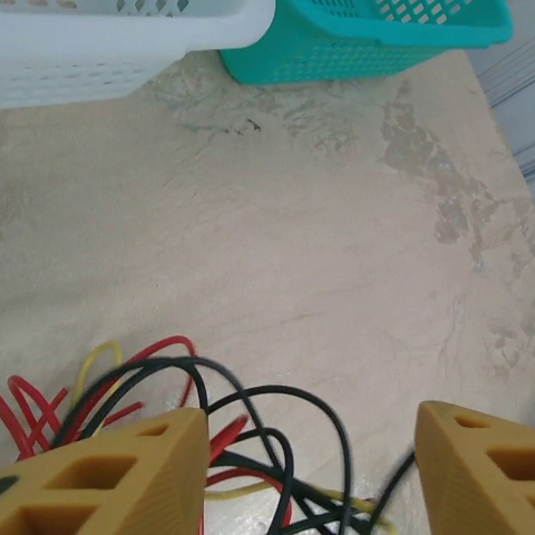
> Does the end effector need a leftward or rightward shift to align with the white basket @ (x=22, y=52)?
Left
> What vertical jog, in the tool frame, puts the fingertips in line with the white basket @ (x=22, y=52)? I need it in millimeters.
Up by 72 millimeters
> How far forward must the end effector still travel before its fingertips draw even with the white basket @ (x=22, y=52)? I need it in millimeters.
Roughly 75 millimeters
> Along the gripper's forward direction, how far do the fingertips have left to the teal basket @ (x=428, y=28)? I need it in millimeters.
Roughly 248 millimeters
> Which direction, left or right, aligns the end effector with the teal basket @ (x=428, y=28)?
Right
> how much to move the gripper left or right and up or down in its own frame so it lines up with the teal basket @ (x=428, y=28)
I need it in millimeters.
Right by 78 millimeters; up by 87 millimeters
